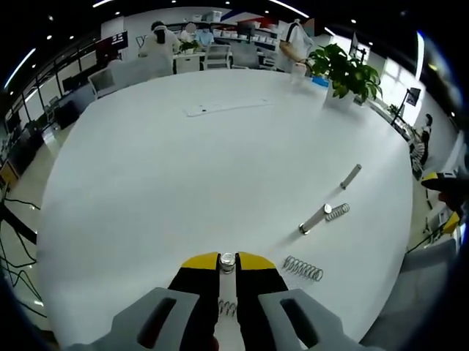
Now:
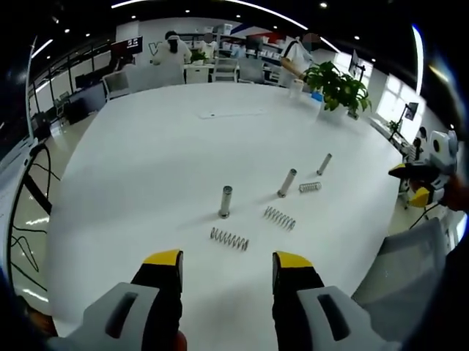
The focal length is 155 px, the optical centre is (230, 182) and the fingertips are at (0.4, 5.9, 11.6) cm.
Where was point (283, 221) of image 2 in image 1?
[307, 273]
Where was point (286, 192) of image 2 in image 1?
[310, 228]
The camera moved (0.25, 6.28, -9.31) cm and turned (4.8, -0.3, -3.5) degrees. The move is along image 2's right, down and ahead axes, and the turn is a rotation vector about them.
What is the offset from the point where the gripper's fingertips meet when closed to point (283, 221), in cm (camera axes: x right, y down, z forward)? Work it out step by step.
Same point in image 1: (307, 273)
Lens distortion: too large to triangulate
Estimated depth ≈ 23.1 cm
Right of the camera ≈ 8.4 cm
Down from the camera ≈ 6.3 cm
Offset = (right, down, depth) - fingertips = (8.4, 6.3, 23.1) - (0.4, 5.9, 11.6) = (8.0, 0.4, 11.5) cm
Would closing now pinch that exact spot? no
